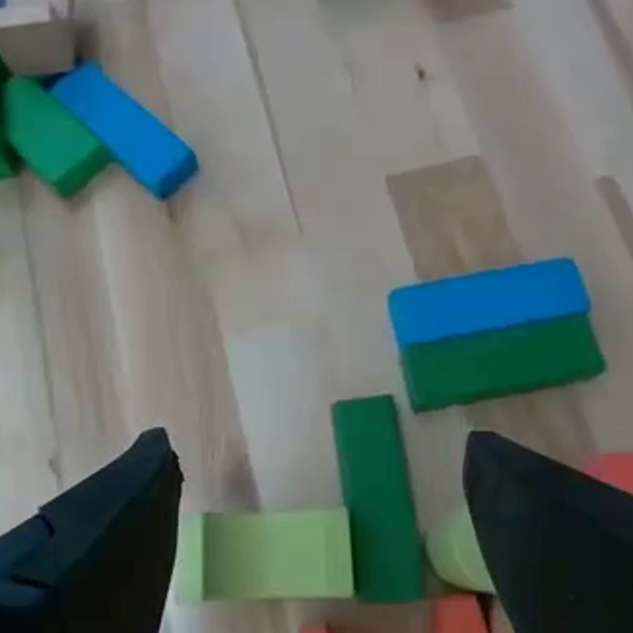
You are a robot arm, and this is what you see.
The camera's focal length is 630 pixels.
1. Is the breadth of the blue bar located at (490, 303) smaller than 40 mm?
Yep.
2. depth of the blue bar located at (490, 303)
251 mm.
3. How far into the scene is the pale green block located at (263, 554), counting from the camera?
230 mm.
4. How long is the blue bar located at (490, 303)?
78 mm.
5. How far into the scene is the slimmer dark green bar located at (371, 494), counting from the camera?
233 mm.
